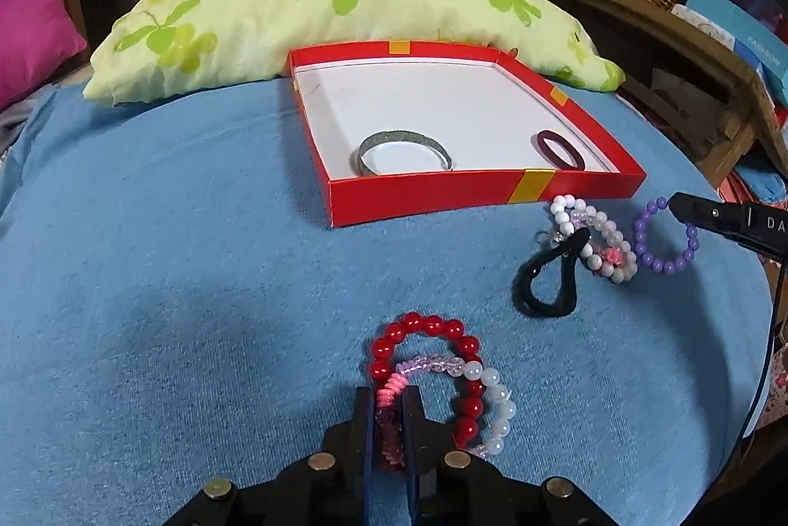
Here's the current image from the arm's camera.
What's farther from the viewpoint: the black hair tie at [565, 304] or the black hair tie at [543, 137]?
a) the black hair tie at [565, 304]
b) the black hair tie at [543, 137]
b)
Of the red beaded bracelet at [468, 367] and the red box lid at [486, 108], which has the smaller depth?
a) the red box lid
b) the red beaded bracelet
b)
